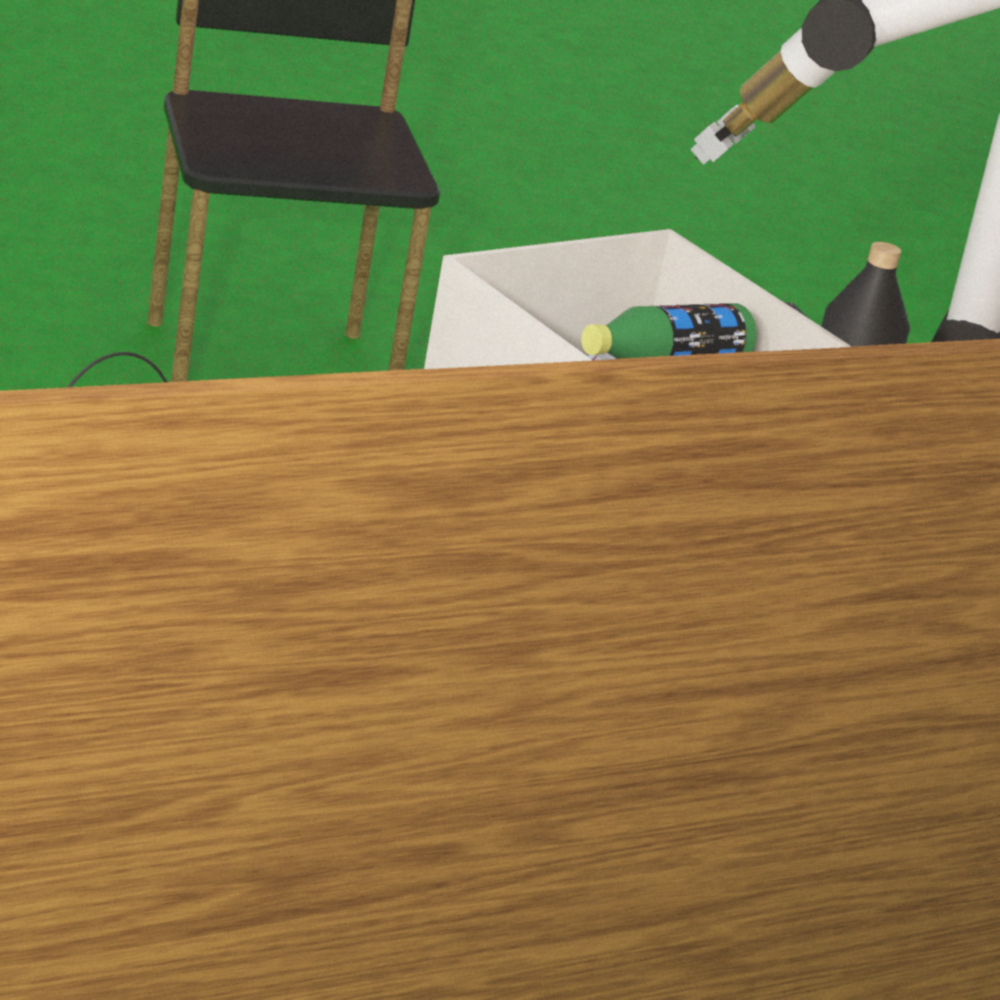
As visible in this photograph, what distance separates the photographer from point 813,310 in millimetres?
5171

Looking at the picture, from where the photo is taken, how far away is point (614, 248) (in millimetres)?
2590

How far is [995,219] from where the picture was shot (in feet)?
8.83

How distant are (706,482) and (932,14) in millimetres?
896

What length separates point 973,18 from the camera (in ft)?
24.36

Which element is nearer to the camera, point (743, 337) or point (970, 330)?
point (743, 337)

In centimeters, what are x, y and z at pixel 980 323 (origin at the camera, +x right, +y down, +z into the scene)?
(54.3, -20.0, 274.8)

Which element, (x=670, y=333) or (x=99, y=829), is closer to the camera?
(x=99, y=829)

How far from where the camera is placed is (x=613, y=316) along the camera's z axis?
103.90 inches

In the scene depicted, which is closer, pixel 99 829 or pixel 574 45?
pixel 99 829

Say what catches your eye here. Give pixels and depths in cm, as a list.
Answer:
- bottle (674, 331): 243.1 cm

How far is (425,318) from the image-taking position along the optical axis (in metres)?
4.80

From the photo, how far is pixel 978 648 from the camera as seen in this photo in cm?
217.8

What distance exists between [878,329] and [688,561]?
1.846ft

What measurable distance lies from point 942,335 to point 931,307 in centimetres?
259.3

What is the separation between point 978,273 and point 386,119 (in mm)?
1891

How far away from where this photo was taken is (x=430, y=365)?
8.243 ft

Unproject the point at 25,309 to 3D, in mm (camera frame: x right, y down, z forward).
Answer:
(-884, -355, 4527)
